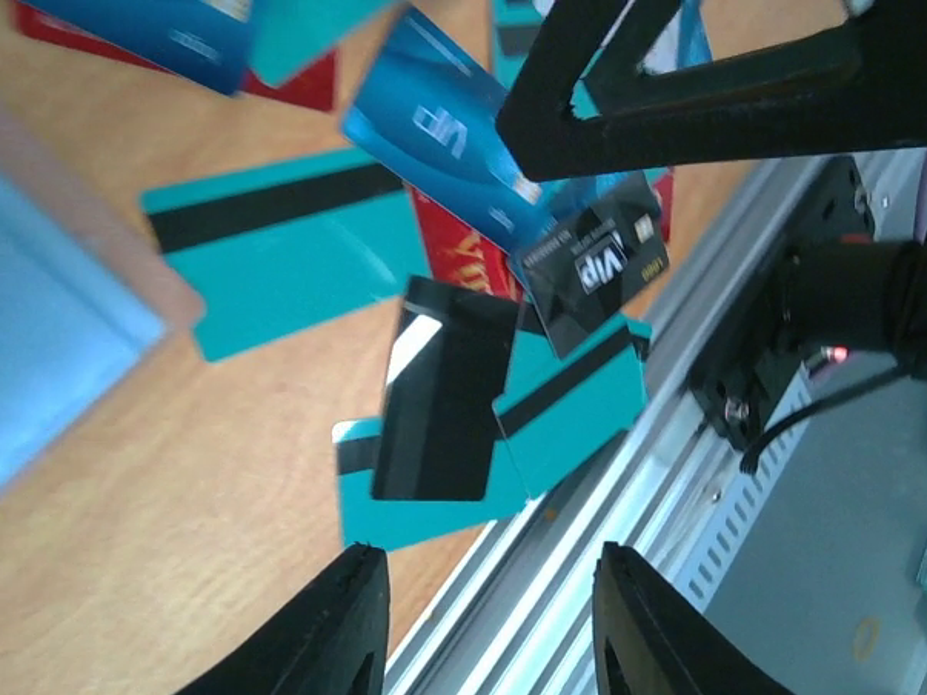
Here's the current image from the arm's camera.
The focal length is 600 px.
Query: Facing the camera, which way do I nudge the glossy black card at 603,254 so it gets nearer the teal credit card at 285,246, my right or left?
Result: Right
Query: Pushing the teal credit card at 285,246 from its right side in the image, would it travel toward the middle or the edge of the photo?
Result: The edge
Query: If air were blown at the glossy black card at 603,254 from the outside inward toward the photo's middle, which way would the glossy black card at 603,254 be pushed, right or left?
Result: Left
